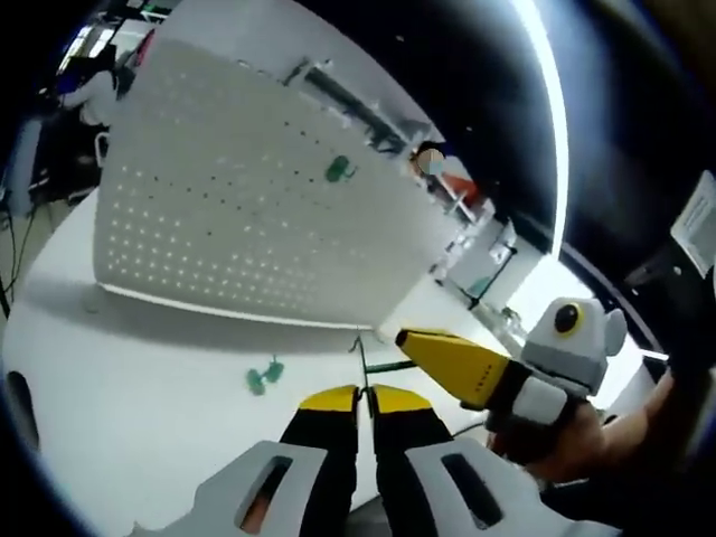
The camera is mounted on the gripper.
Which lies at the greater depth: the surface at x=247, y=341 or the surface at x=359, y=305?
The surface at x=359, y=305
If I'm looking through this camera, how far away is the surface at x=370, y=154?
33.5 cm
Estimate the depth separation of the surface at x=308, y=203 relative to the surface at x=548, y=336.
20.4 cm
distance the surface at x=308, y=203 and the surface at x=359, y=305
31.0 cm
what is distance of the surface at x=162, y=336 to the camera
25.8 cm
